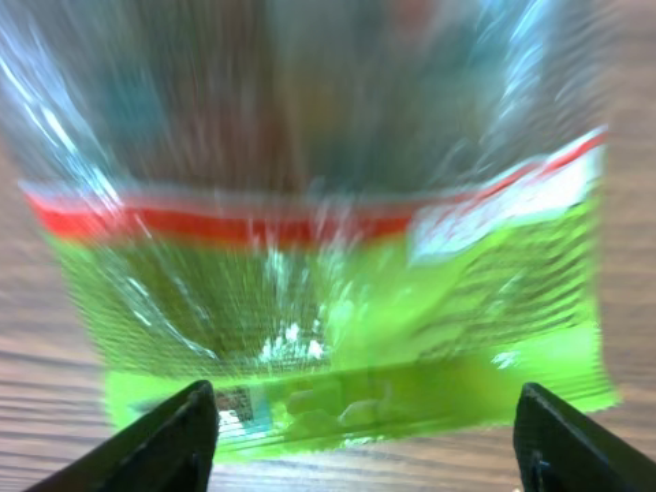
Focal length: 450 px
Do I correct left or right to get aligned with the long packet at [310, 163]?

left

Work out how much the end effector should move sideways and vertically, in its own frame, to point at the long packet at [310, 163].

left 1.4 cm, up 4.3 cm

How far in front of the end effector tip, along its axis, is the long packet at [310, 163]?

3.9 cm

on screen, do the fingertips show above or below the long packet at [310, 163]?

below

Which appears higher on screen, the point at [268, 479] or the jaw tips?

the jaw tips

